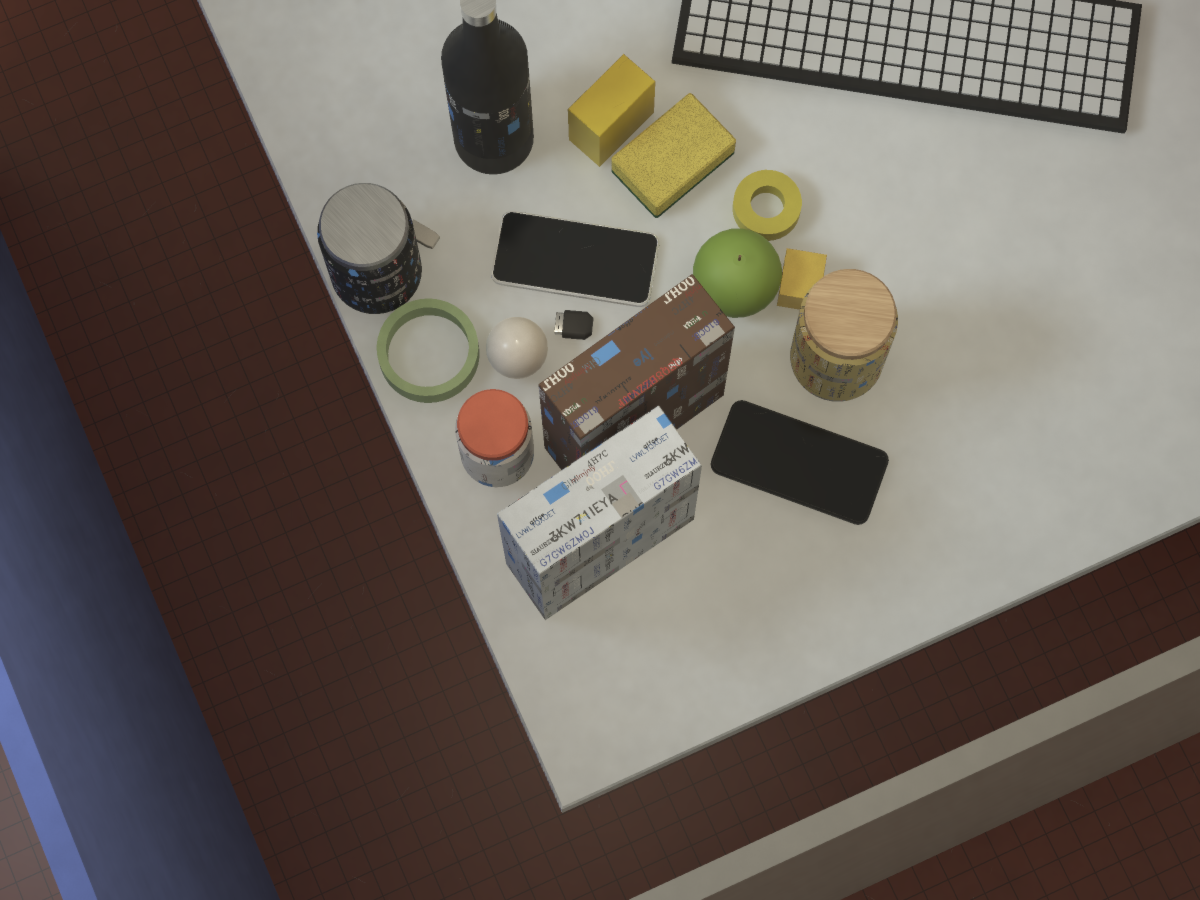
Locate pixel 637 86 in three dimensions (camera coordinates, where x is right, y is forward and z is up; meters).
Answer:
(0.034, 2.300, 0.334)

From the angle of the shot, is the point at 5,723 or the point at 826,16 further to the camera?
the point at 826,16

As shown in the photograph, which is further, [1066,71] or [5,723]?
[1066,71]

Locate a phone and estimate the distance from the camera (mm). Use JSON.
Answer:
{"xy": [575, 258], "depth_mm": 2331}

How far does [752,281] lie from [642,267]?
0.121 m

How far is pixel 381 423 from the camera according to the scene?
297.7cm

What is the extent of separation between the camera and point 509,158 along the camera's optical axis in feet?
7.648

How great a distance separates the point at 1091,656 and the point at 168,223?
1.217 meters

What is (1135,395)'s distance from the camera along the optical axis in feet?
7.560

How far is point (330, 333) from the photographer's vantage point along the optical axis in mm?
3005

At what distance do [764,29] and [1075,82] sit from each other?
0.298m

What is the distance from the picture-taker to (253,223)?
9.977 ft

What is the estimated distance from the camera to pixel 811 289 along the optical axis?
2.185 m

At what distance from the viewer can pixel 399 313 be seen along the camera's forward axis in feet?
7.549

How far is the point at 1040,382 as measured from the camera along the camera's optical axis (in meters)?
2.308

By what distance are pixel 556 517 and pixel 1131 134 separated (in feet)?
2.334

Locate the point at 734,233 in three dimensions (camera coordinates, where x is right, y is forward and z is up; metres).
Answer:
(0.122, 2.276, 0.197)
